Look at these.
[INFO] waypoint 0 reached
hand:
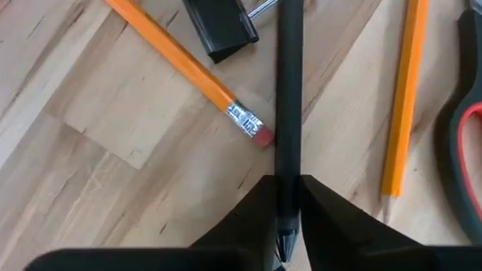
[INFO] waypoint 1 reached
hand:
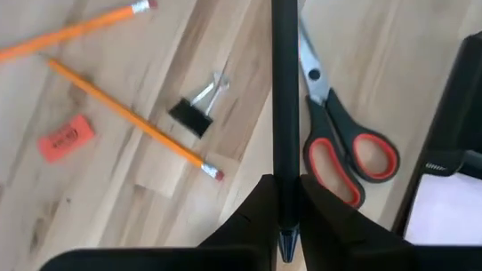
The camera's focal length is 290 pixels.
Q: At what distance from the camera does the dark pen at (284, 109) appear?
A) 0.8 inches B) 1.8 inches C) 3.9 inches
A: C
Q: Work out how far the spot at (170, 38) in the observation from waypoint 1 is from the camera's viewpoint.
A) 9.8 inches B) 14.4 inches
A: A
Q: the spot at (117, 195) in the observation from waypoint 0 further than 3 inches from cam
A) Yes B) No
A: A
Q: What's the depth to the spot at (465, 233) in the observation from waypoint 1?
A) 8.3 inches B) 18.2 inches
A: A
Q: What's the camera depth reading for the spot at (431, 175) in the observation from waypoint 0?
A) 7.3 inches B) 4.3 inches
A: B
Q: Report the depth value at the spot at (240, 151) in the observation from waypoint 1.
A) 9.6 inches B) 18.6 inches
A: A
